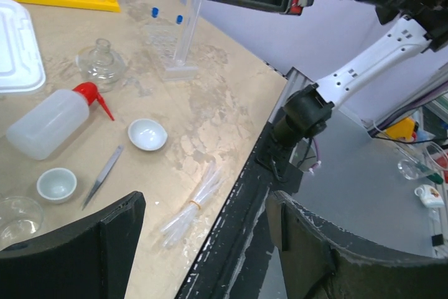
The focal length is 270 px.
1. Someone directly behind the camera, looking where it looks, wants to face the squeeze bottle at pixel [46, 126]. Should they turn left or right?
left
2. Suppose the image is mirrored so that its left and right trade places. Is the tiny white bowl at pixel [147, 133] then on the right or left side?
right
